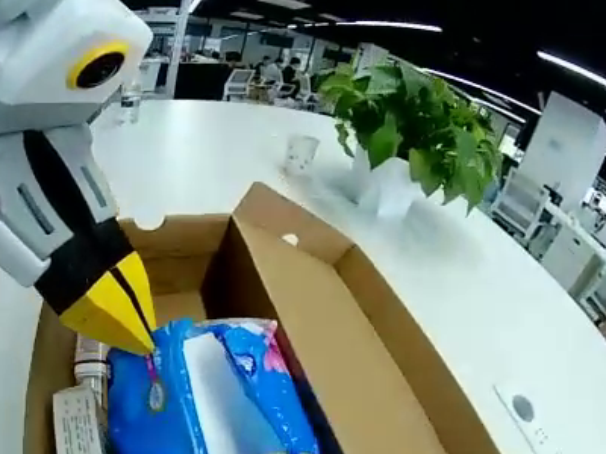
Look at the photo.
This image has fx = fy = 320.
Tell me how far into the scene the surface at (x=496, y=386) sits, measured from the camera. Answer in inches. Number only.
11.9

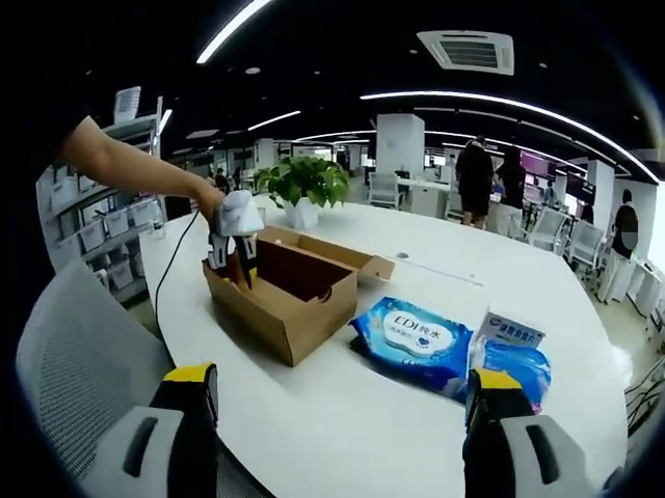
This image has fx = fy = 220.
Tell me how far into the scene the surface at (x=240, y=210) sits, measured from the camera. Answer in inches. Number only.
12.1

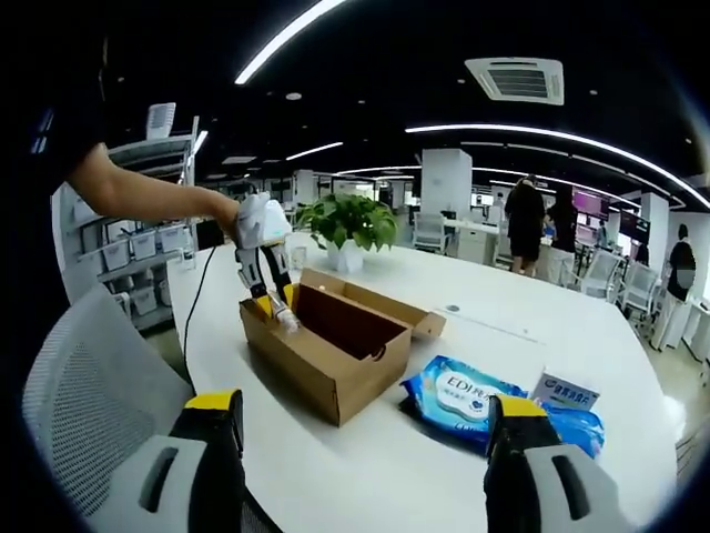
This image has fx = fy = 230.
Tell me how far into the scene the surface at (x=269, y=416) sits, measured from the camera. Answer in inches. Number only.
10.7

